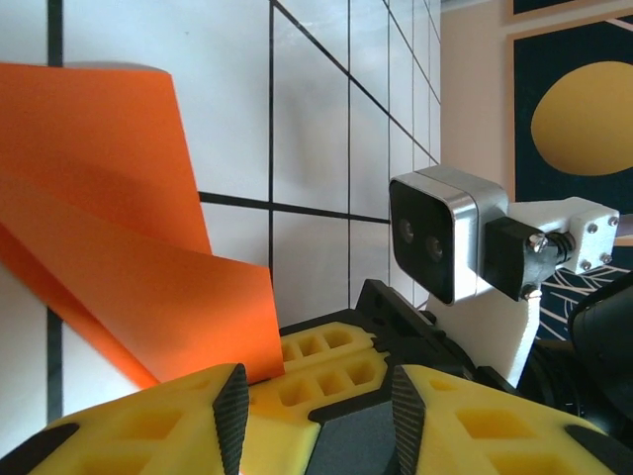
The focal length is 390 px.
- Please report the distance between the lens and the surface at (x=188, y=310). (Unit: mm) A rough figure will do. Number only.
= 112
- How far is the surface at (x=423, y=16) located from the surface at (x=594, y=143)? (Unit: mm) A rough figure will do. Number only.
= 342
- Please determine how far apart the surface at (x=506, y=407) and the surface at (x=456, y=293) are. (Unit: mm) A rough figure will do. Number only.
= 67
